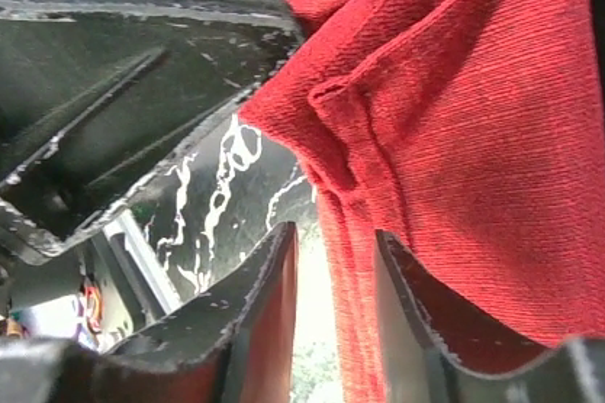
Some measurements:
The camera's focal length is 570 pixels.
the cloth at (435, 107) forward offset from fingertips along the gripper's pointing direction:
1.9 centimeters
